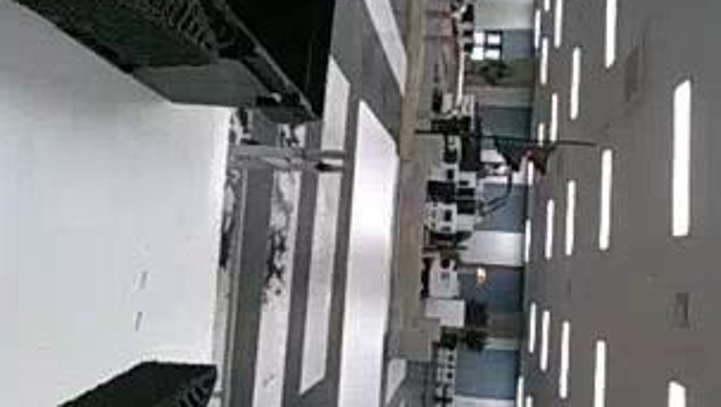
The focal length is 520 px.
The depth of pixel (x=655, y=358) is 4.3 m.
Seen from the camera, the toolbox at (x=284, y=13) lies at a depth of 0.5 m.
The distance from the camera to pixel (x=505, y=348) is 13.3 m.
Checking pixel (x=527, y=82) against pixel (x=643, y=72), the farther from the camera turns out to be pixel (x=527, y=82).
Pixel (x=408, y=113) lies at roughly 6.8 m from the camera.
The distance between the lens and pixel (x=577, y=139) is 8.5 m.
